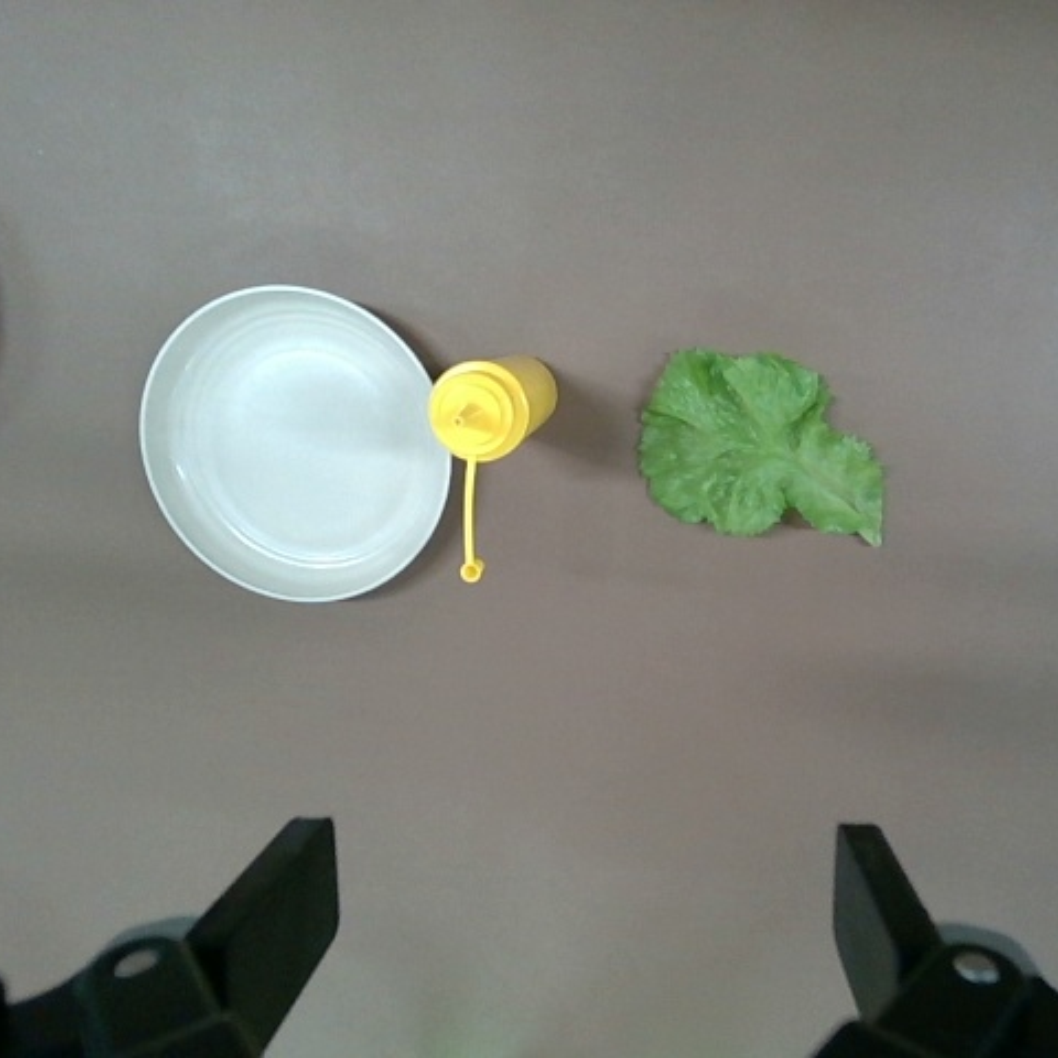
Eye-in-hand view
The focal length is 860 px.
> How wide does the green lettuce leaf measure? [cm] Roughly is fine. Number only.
14
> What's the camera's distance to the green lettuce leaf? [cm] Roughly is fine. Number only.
53
